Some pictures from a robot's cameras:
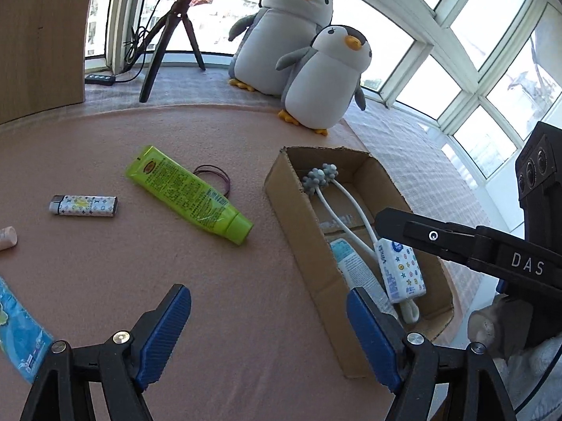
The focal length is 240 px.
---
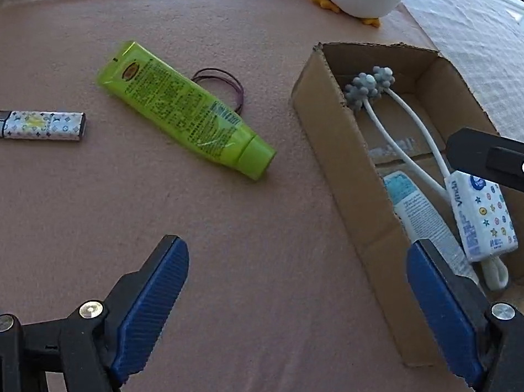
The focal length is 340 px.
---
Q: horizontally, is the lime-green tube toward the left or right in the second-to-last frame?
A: left
